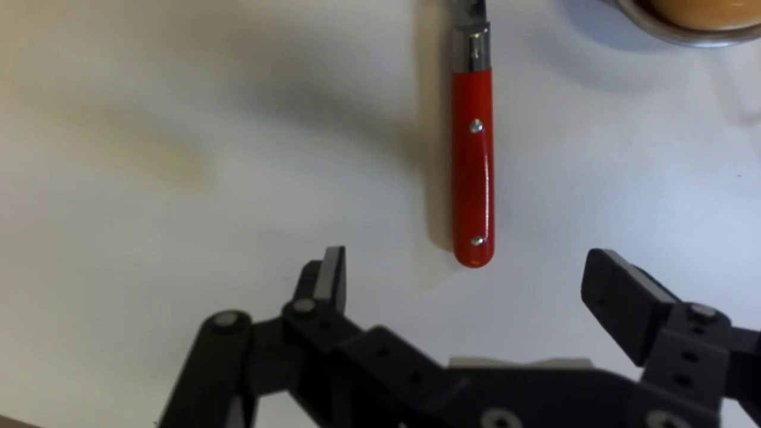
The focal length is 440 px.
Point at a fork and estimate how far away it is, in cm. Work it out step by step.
Pixel: (474, 173)
Edges: (451, 134), (493, 133)
Size in the image = sqrt((493 - 451)^2 + (134 - 133)^2) = 42 px
Real size ≈ 1.6 cm
Depth = focal length * real size / size in the image = 440 * 1.6 / 42 = 16.8 cm
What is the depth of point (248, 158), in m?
0.181
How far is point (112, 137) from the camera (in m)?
0.175
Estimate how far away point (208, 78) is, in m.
0.168
